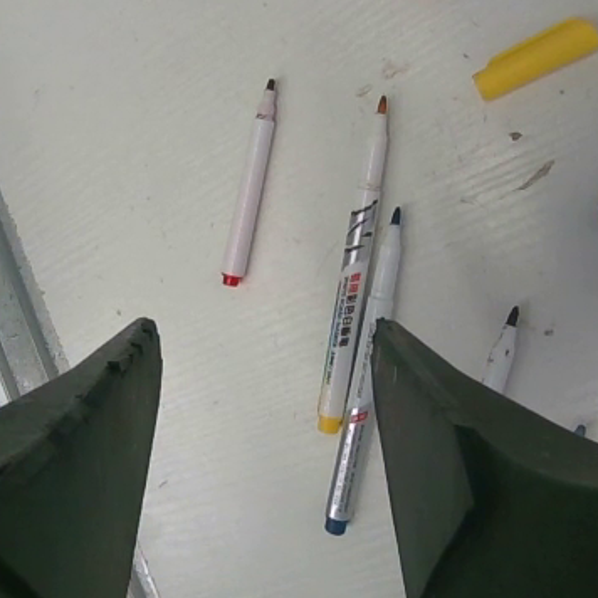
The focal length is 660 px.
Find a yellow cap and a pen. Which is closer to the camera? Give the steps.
Yellow cap: pixel (575, 37), depth ≈ 21.9 cm
Pen: pixel (358, 432), depth ≈ 26.6 cm
Depths: 21.9 < 26.6
Closer: yellow cap
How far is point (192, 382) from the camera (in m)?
0.298
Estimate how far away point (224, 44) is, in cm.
28.1
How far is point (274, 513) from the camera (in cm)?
28.6
